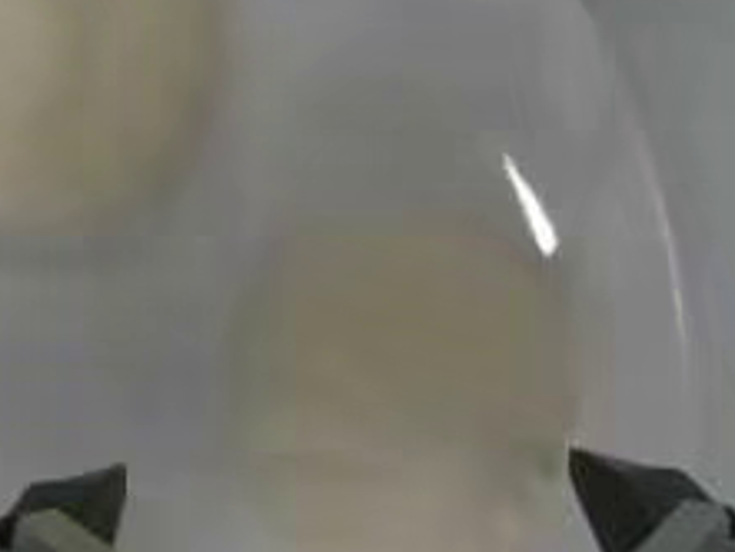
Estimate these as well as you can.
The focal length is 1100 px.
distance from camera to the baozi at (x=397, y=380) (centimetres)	26.2
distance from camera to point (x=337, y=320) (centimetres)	25.7
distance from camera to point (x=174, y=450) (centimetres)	24.4
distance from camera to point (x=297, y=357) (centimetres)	25.4
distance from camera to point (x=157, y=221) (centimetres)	24.1
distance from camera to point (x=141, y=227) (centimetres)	23.9
